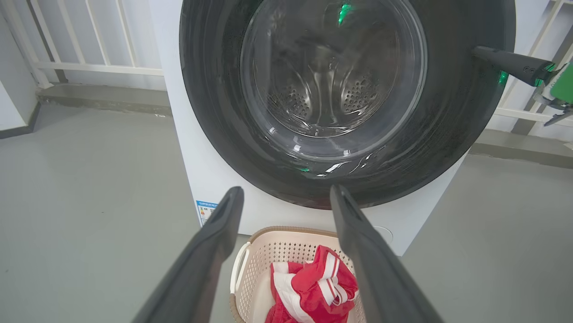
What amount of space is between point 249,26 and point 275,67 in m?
0.07

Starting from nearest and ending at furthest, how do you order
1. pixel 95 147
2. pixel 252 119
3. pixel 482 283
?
pixel 252 119
pixel 482 283
pixel 95 147

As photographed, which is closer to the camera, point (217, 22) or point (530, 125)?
point (217, 22)

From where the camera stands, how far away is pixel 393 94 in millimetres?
364

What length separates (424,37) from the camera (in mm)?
292

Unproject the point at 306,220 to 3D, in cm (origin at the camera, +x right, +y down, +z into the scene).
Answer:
(5.2, 15.7, 55.2)

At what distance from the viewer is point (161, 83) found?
1268 mm

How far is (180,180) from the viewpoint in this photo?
839mm

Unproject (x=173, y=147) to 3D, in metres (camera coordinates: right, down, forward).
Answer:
(-0.522, -0.045, 1.021)

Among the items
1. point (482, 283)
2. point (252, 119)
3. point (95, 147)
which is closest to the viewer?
point (252, 119)

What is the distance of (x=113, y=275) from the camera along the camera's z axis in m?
0.54

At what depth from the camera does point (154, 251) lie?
595 mm

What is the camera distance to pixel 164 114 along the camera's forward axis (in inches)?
50.07

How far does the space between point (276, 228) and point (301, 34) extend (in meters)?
0.40

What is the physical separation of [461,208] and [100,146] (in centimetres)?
154.3

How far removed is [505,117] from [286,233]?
4.956 feet

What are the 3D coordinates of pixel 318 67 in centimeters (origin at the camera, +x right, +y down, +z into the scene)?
(5.6, -15.4, 37.4)

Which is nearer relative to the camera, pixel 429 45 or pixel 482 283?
pixel 429 45

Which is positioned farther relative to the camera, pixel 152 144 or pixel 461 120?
pixel 152 144

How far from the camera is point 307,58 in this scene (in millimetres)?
368

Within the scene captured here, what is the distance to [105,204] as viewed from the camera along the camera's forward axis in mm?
730

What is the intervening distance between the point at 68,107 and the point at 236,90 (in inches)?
64.91

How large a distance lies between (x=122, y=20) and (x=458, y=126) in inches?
55.19
